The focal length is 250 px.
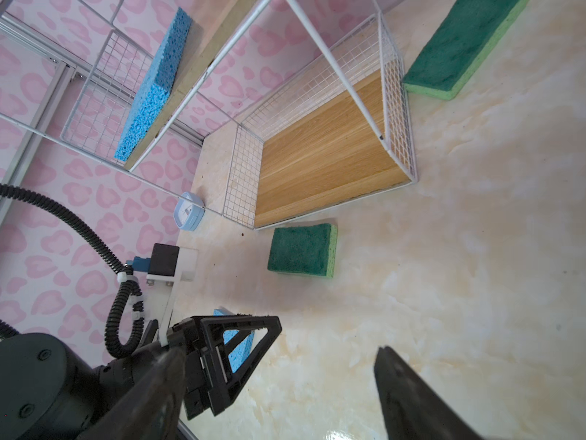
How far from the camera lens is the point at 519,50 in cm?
27.9

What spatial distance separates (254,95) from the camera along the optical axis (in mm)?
690

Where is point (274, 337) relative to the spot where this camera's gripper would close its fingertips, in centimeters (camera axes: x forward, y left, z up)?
(14.5, 1.3, -5.6)

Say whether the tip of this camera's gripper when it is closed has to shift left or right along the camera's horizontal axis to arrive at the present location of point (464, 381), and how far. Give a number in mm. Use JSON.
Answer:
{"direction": "right", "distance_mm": 157}

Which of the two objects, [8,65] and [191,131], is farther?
[191,131]

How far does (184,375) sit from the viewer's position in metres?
0.094

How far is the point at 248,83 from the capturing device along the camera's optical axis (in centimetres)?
65.4

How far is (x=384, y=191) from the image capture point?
329mm

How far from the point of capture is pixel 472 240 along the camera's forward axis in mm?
256

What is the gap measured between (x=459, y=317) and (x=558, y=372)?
66 millimetres

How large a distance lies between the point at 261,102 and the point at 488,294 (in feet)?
1.997

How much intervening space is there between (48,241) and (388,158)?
80.7cm

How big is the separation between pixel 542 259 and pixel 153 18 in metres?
0.748

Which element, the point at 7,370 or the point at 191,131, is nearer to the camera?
the point at 7,370

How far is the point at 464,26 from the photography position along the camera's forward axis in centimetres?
30.4

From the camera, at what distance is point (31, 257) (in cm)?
56.7

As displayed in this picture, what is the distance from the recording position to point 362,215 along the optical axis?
0.343 metres

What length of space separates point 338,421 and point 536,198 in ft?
0.953

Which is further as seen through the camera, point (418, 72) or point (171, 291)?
point (418, 72)

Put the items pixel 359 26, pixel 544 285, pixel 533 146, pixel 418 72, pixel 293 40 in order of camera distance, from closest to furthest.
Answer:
pixel 544 285 → pixel 533 146 → pixel 418 72 → pixel 359 26 → pixel 293 40

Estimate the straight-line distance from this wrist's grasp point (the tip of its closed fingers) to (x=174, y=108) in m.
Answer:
0.222

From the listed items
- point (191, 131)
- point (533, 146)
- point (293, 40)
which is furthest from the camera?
point (191, 131)

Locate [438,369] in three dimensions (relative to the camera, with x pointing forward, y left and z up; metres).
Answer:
(0.242, -0.137, -0.132)

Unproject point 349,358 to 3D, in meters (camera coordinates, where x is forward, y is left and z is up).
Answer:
(0.298, -0.066, -0.154)

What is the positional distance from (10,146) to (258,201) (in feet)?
2.066

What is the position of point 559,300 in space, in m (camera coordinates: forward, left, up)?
(0.207, -0.209, -0.059)

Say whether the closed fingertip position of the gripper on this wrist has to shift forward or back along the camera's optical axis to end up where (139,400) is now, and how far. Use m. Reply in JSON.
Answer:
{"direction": "back", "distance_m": 0.030}
